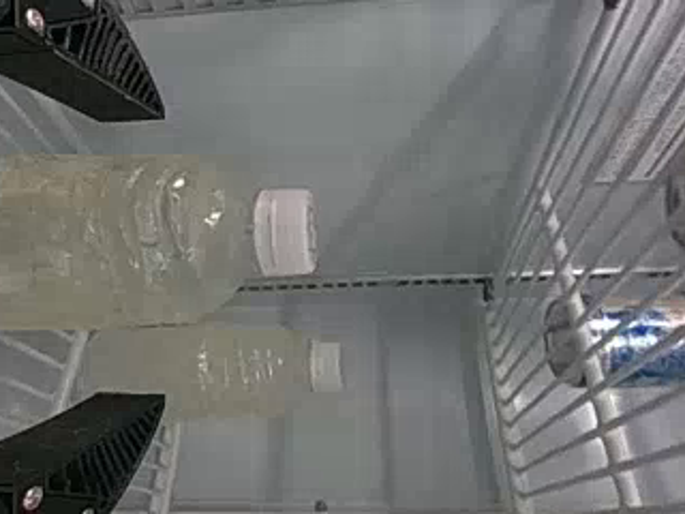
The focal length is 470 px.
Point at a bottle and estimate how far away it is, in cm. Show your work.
Position in the image: (101, 240)
Opposite edges: (132, 157), (132, 324)
Apparent size = 324 - 157 = 167 px
Actual size: about 5.5 cm
Depth = focal length * actual size / apparent size = 470 * 5.5 / 167 = 15.5 cm
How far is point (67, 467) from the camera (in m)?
0.122
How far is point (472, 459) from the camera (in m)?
0.389
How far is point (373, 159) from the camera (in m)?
0.300
